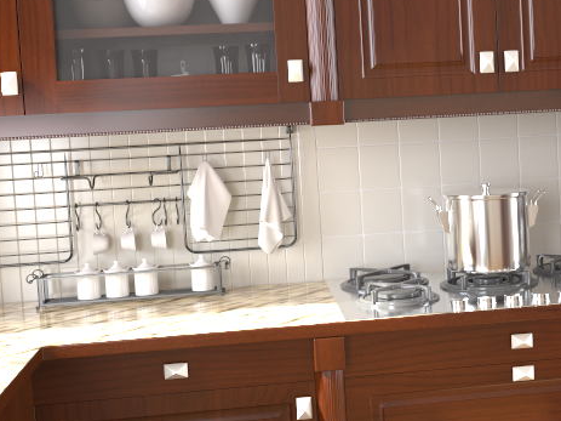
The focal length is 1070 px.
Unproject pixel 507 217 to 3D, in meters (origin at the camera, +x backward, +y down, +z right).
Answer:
(-2.64, 0.02, 0.57)

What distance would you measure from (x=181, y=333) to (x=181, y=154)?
2.25ft

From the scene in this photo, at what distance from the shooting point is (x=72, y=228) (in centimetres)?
300

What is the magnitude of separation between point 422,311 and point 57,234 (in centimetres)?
108

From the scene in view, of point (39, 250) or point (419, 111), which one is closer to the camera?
point (419, 111)

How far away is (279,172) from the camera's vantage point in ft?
9.85

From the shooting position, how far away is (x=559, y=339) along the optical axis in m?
2.48

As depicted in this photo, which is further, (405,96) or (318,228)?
(318,228)

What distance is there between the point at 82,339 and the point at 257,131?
2.72ft

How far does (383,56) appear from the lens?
2524 millimetres

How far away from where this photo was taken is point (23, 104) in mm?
2510

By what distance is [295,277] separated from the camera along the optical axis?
3029 mm

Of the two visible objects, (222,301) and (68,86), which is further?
(222,301)

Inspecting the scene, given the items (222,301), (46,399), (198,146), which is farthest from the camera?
(198,146)

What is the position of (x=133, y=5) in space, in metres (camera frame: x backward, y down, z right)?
(-2.50, -0.47, -0.33)

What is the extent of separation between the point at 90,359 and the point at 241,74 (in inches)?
28.5

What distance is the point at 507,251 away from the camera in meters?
2.65

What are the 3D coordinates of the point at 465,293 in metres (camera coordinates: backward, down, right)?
(-2.65, 0.21, 0.46)

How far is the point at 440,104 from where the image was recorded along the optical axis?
101 inches

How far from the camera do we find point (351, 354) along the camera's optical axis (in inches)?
97.0

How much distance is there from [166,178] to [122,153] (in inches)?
5.3

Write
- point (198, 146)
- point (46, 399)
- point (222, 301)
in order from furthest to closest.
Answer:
point (198, 146)
point (222, 301)
point (46, 399)

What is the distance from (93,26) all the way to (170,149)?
0.56 metres
